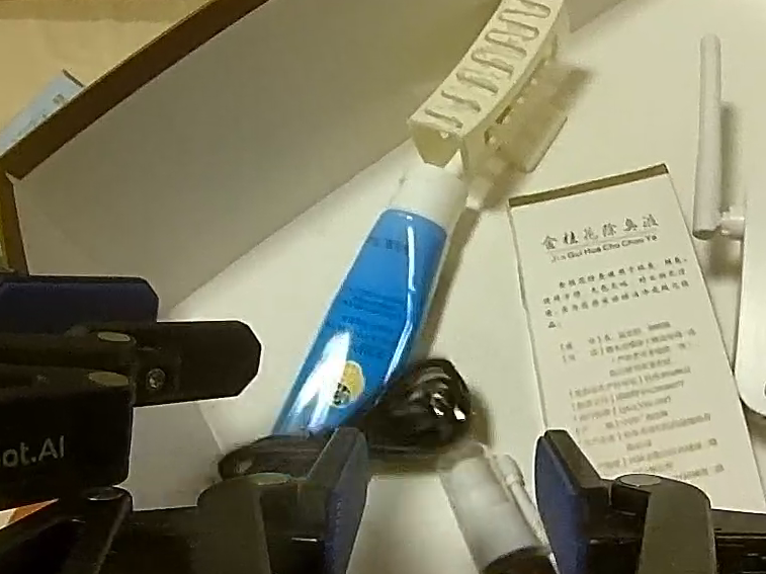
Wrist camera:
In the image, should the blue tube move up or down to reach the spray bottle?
down
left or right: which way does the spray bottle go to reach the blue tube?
left
